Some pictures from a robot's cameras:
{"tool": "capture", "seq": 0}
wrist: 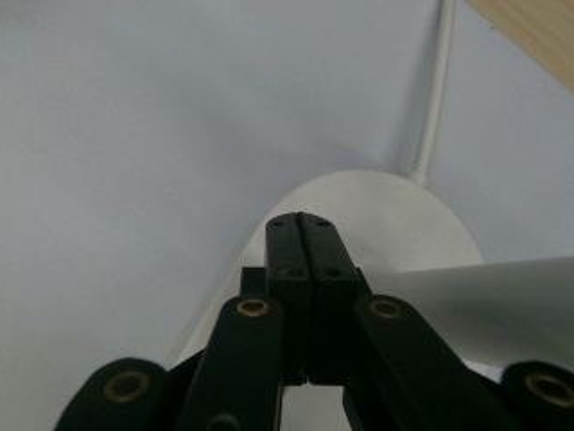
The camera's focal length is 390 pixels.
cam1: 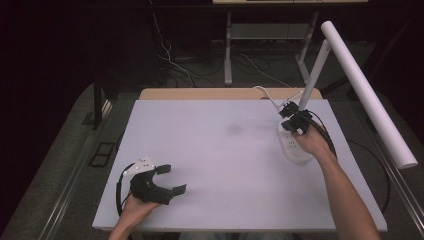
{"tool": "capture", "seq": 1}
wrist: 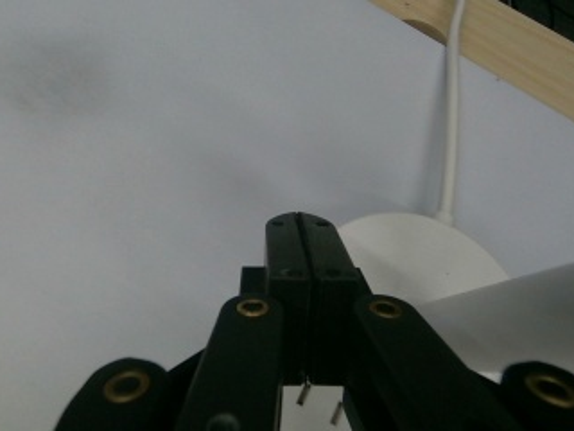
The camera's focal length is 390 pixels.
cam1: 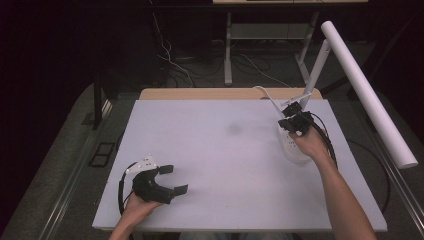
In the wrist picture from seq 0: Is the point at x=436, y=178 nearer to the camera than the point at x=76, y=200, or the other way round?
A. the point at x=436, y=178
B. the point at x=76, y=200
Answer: B.
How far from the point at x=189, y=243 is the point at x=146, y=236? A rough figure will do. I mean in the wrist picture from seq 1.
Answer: 20 mm.
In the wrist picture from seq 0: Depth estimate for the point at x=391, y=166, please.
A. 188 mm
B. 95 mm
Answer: A.
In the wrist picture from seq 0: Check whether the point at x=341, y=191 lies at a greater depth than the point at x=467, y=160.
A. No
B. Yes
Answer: A.
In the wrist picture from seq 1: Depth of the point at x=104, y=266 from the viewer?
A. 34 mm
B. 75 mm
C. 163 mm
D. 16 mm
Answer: C.
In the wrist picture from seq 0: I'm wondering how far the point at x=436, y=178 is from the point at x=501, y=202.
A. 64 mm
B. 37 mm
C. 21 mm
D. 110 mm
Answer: B.
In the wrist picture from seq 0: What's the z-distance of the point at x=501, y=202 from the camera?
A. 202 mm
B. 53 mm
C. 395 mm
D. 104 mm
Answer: A.
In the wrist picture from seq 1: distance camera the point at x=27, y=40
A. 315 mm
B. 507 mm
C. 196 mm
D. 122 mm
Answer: C.
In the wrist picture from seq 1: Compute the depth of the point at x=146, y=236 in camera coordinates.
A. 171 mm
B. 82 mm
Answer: A.
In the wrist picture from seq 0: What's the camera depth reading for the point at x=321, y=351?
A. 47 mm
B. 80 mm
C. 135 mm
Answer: B.
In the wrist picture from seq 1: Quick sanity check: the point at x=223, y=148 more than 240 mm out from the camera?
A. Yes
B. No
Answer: B.
